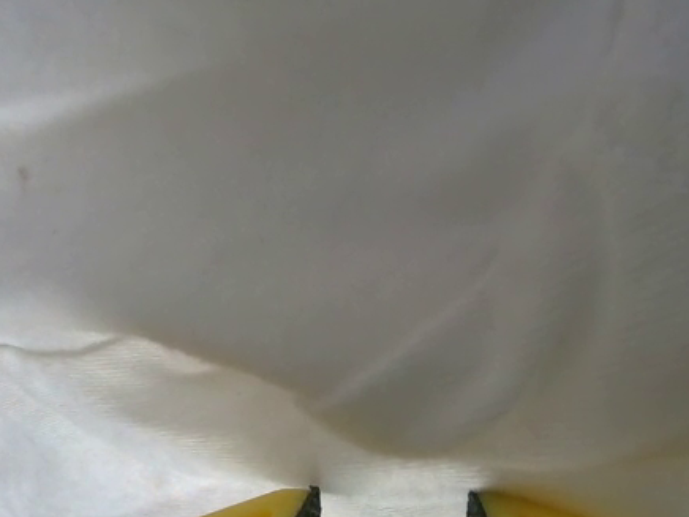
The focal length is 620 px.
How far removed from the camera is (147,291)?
0.103 meters

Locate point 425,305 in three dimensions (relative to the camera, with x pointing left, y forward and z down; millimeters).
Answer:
(-11, 85, 7)

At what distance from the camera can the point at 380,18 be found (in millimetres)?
63

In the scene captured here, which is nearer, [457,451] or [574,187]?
[574,187]

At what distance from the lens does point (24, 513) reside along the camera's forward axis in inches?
7.84

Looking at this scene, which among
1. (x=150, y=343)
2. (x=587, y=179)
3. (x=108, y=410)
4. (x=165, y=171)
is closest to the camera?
(x=587, y=179)

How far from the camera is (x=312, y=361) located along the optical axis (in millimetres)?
98

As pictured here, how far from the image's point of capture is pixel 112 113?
0.086 m

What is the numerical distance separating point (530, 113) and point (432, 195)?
0.015 m

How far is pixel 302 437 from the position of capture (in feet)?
0.362

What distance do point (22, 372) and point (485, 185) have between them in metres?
0.115

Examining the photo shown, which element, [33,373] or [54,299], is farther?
[33,373]

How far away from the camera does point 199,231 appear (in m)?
0.093

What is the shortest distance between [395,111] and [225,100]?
22mm

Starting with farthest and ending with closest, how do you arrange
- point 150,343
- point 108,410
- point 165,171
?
point 108,410 → point 150,343 → point 165,171

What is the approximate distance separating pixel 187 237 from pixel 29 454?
11.0 cm

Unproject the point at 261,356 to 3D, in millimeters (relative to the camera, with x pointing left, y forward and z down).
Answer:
(13, 102, 16)

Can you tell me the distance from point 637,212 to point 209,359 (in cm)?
7.3

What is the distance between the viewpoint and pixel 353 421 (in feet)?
0.331

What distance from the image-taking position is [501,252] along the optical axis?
75 millimetres

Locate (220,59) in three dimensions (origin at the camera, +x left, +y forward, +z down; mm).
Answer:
(14, 74, -23)

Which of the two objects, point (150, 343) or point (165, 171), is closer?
point (165, 171)

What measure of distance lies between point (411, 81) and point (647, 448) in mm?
59
